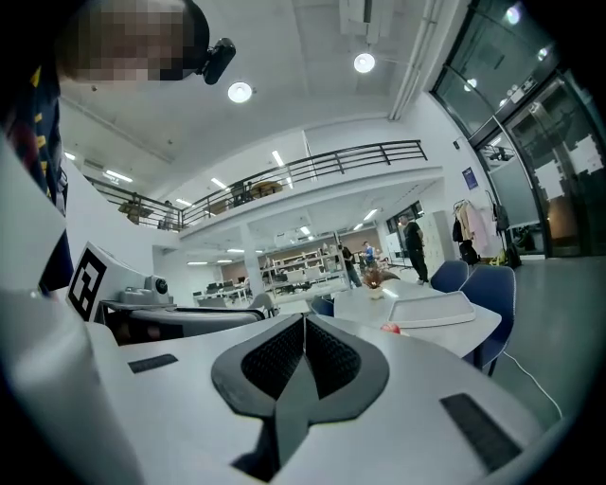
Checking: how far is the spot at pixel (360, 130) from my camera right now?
131.8 inches
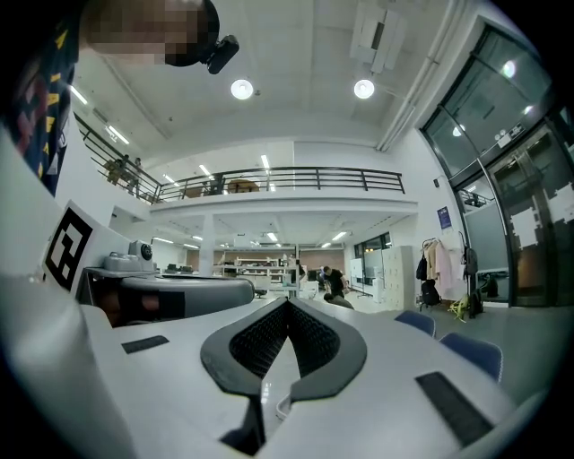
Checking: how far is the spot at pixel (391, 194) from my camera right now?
112.9 inches
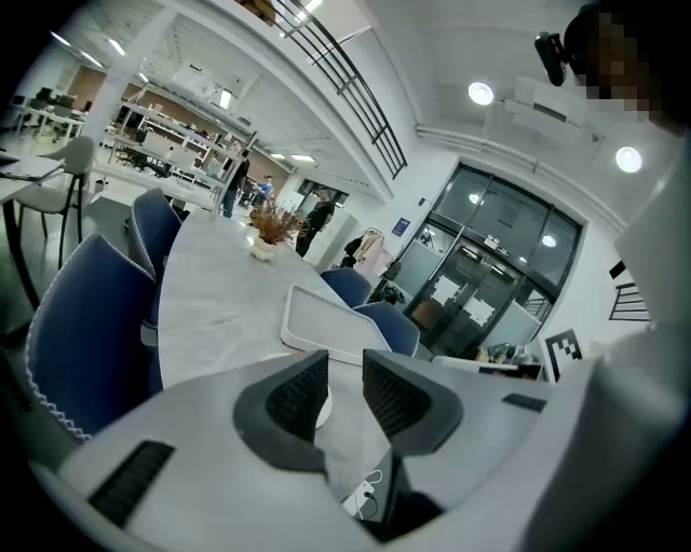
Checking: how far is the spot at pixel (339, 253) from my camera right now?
180.4 inches
